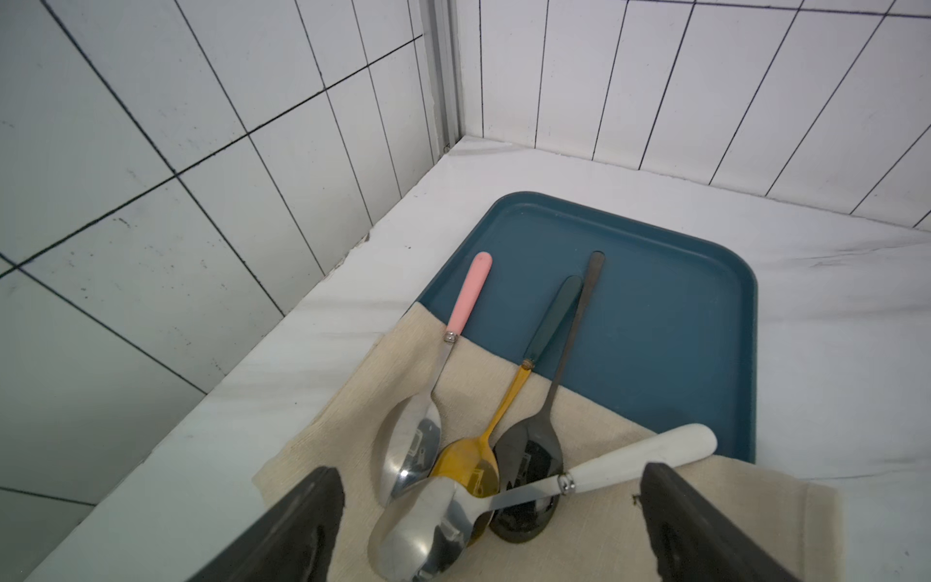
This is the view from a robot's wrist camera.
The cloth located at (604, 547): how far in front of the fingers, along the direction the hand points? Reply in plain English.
I'd say 1.1 inches.
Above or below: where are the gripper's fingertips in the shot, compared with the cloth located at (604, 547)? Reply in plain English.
In the shot, the gripper's fingertips are above the cloth located at (604, 547).
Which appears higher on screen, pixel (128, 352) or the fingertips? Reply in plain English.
Pixel (128, 352) is higher in the camera image.
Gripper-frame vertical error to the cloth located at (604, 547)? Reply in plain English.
Approximately 3.5 inches down.
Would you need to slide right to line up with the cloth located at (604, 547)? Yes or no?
yes
